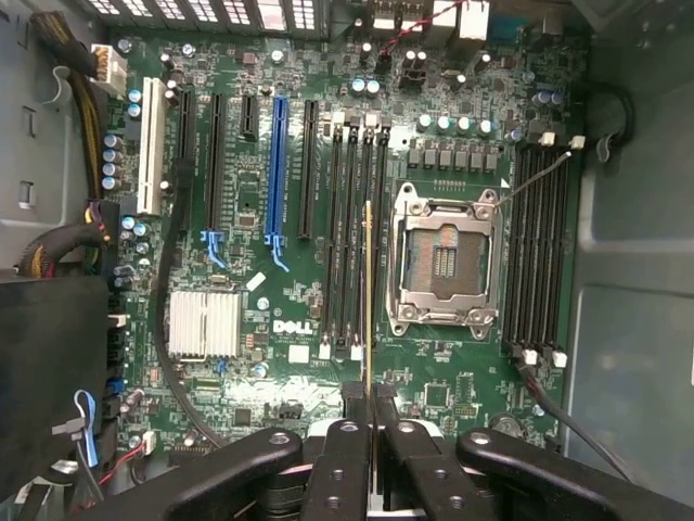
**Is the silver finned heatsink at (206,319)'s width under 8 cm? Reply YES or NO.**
YES

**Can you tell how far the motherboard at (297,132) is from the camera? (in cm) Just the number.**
28.5

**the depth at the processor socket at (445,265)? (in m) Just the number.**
0.289

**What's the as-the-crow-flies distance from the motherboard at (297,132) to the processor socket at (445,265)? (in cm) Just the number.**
13.3

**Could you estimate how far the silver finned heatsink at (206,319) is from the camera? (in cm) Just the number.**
28.1

